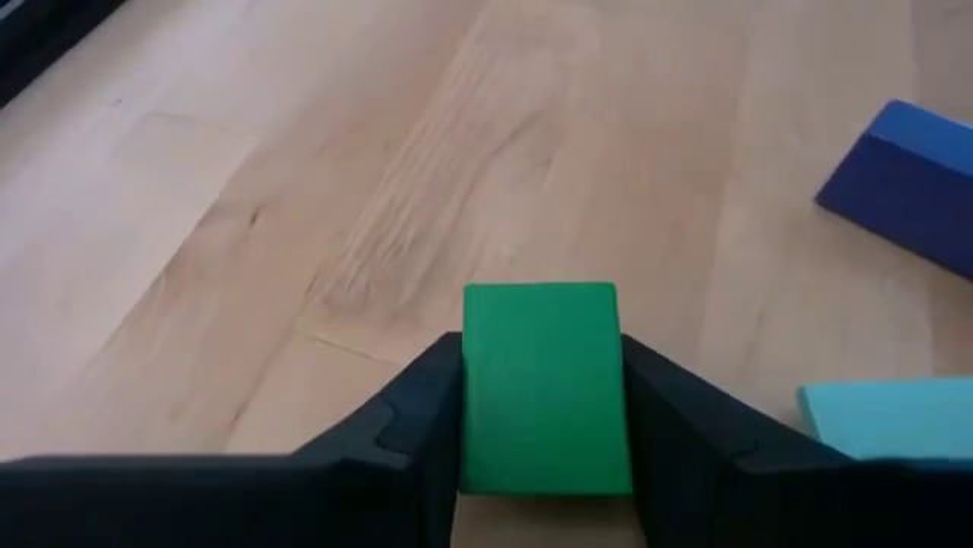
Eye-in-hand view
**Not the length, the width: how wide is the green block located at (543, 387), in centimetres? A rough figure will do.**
3 centimetres

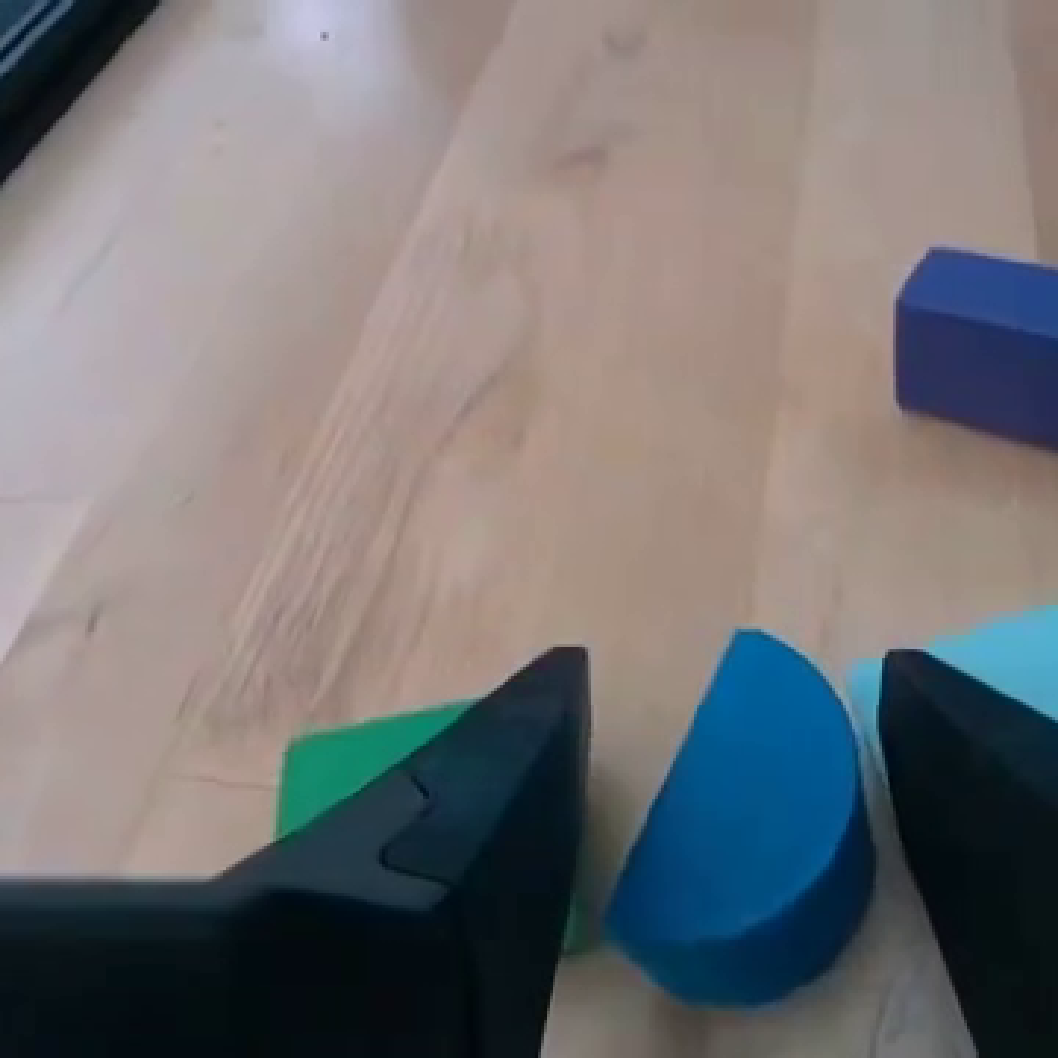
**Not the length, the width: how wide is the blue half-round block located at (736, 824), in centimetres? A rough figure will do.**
3 centimetres

